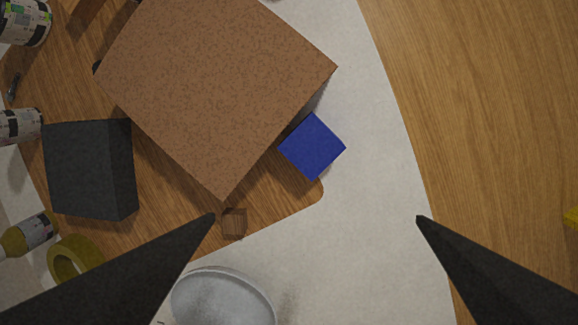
the block at [234, 221] horizontal side vs hand	Left
the box at [210, 76] vertical offset from gripper line, tool frame	Up 0.078 metres
the bowl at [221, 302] lateral displacement from the jaws	Left 0.139 metres
nearest to gripper (the box at [91, 168] | the roll of tape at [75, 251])	The box
offset from gripper axis to the cube at [311, 146]	Left 0.005 metres and up 0.006 metres
Aim at the block at [234, 221] image vertical direction	Down
up/down move to align with the bowl (tool frame)	Down 0.231 metres
L/R of the box at [210, 76] w.r.t. gripper	Left
